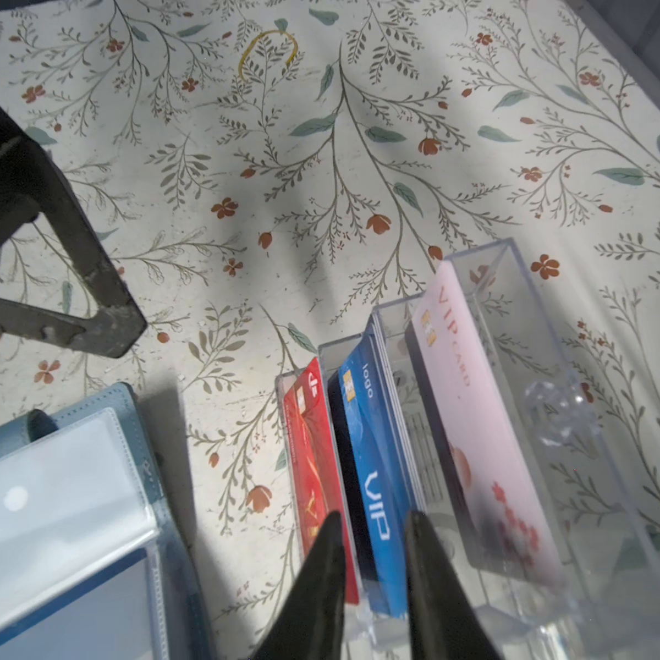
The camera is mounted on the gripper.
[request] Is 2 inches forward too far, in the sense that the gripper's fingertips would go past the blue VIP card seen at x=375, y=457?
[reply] Yes
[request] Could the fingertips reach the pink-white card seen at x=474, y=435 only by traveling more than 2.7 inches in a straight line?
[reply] No
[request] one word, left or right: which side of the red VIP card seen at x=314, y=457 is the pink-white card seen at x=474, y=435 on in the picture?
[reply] right
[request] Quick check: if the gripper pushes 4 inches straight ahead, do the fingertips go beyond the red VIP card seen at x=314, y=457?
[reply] Yes
